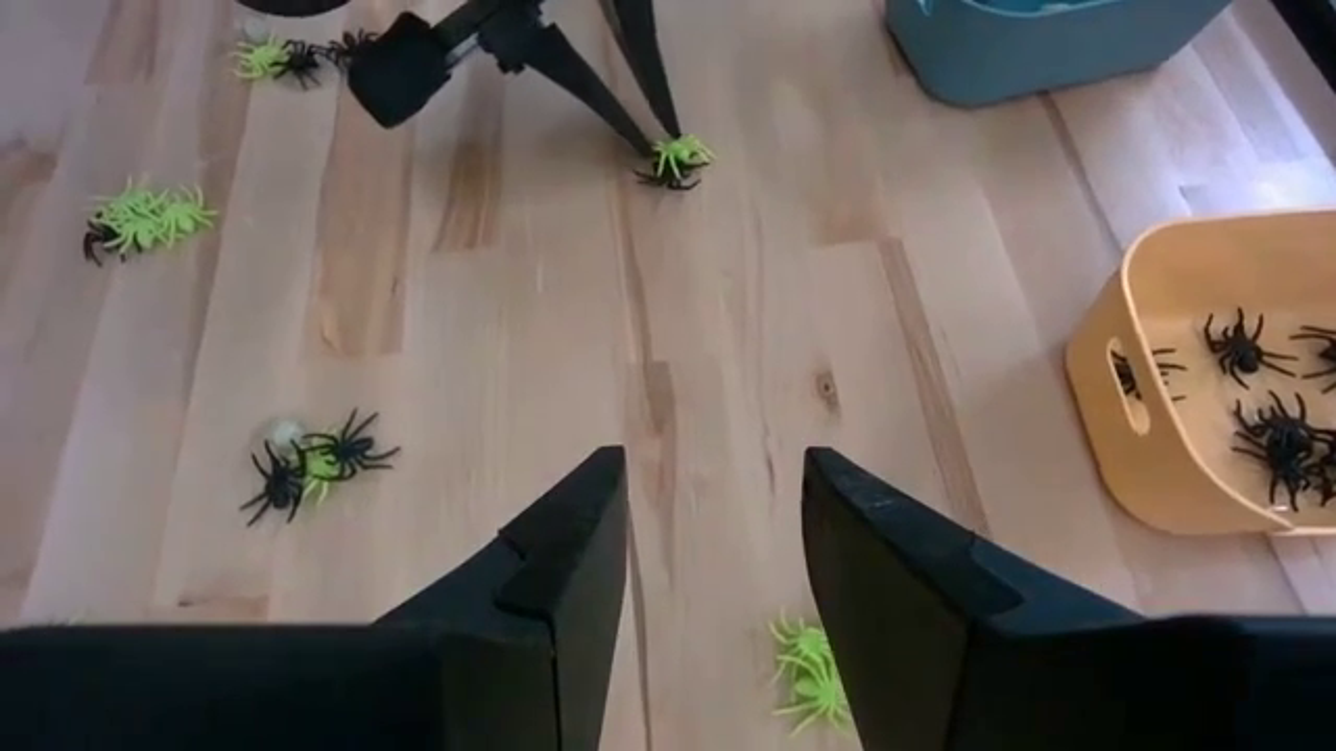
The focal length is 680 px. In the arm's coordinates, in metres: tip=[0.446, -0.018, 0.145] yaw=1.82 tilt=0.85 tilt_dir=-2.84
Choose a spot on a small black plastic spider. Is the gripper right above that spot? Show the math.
Small black plastic spider: at (1236, 345)
Going straight down, the gripper lands at: (718, 617)
Gap right in the picture ≈ 0.208 m
Gap up in the picture ≈ 0.099 m
Picture right, in the arm's axes = (cos(yaw), sin(yaw)) = (cos(1.82), sin(1.82)) = (-0.247, 0.969)
Picture up, in the arm's axes = (-sin(yaw), cos(yaw)) = (-0.969, -0.247)
Move = gap right * picture right + gap up * picture up = 0.208 * (-0.247, 0.969) + 0.099 * (-0.969, -0.247) = (-0.147, 0.177) m
Target = tip + move = (0.446, -0.018) + (-0.147, 0.177) = (0.299, 0.159) m
Length of the move = sqrt((-0.147)^2 + 0.177^2) = 0.230 m
Lined up (within 0.02 m)? 0.230 >= 0.02, so no
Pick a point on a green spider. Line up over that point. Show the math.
Green spider: at (261, 55)
Going straight down, the gripper lands at: (718, 617)
Gap right in the picture ≈ -0.231 m
Gap up in the picture ≈ 0.279 m
Picture right, in the arm's axes = (cos(yaw), sin(yaw)) = (cos(1.82), sin(1.82)) = (-0.247, 0.969)
Picture up, in the arm's axes = (-sin(yaw), cos(yaw)) = (-0.969, -0.247)
Move = gap right * picture right + gap up * picture up = -0.231 * (-0.247, 0.969) + 0.279 * (-0.969, -0.247) = (-0.213, -0.293) m
Target = tip + move = (0.446, -0.018) + (-0.213, -0.293) = (0.233, -0.311) m
Length of the move = sqrt((-0.213)^2 + (-0.293)^2) = 0.362 m
Lined up already (within 0.02 m)? 0.362 >= 0.02, so no
